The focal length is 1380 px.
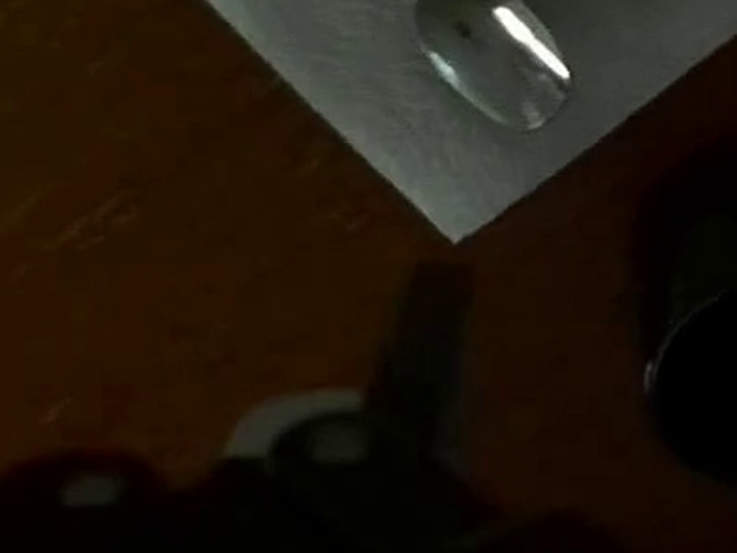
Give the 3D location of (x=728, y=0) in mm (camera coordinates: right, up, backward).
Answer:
(122, 94, -454)

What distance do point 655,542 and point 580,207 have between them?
0.16m

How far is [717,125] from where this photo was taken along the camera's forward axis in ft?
1.57

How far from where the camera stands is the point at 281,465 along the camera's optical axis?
0.12 metres

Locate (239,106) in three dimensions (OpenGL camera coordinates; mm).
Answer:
(-44, 61, -497)

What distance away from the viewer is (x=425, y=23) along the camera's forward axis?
1.515 ft

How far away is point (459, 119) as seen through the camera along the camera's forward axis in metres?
0.49

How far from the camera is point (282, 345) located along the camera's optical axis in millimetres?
547

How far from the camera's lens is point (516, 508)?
574 millimetres

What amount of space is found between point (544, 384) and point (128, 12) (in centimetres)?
21.0

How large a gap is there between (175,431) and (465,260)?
0.460ft

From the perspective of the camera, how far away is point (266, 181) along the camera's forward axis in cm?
51.2

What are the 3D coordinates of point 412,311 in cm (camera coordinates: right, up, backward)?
(0.5, -0.3, -14.2)

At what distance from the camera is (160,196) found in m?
0.52

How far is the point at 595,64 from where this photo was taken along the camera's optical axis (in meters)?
0.47

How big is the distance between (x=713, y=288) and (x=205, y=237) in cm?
20.1
